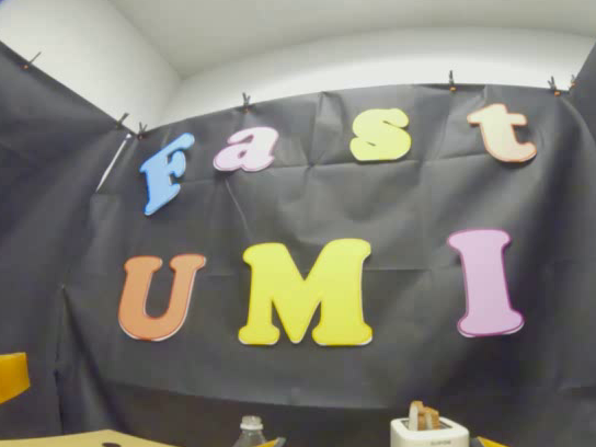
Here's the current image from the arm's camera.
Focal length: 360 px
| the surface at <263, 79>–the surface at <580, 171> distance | 235.4cm |
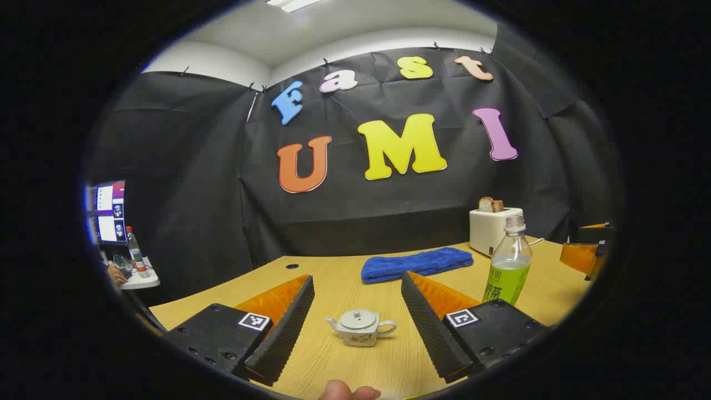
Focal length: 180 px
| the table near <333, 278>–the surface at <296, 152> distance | 66.6cm |
